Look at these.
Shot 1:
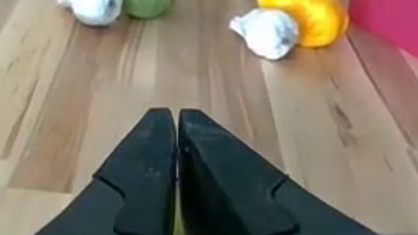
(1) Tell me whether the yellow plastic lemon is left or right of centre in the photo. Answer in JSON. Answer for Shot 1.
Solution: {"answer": "right"}
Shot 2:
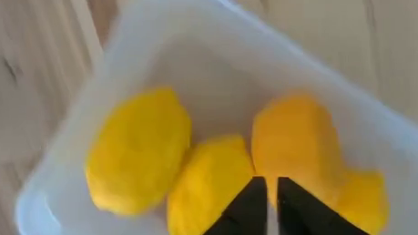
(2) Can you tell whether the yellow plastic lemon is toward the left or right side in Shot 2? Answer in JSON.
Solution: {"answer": "left"}
